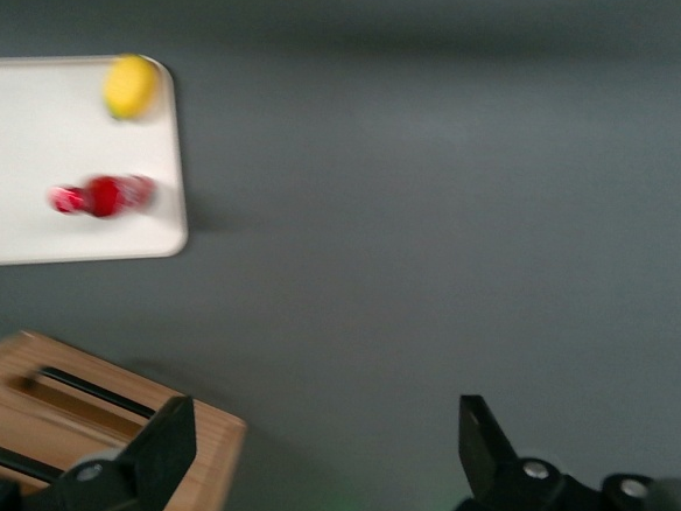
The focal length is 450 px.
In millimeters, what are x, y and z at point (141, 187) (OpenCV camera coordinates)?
(-262, -90, 594)

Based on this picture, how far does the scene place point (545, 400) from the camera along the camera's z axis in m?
0.713

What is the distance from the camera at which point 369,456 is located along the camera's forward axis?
0.711 m

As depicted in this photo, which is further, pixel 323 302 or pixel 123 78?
pixel 323 302

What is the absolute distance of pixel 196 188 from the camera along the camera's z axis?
2.066 feet

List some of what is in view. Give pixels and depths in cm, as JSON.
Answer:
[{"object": "tray", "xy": [43, 142], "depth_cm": 60.7}]

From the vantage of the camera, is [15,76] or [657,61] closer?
[15,76]

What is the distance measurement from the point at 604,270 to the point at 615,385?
19.5 cm

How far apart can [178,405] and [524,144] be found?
0.636 metres

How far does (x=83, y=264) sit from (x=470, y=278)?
1.837ft

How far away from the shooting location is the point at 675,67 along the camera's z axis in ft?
2.100

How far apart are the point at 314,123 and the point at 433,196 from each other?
19.9 cm

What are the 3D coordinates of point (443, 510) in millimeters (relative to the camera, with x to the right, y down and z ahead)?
(169, 419, 735)

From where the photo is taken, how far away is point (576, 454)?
2.405 ft

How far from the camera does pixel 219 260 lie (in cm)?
64.8

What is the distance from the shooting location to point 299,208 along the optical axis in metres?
0.642

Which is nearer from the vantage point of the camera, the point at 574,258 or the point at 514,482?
the point at 514,482

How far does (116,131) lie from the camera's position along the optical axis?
610 mm
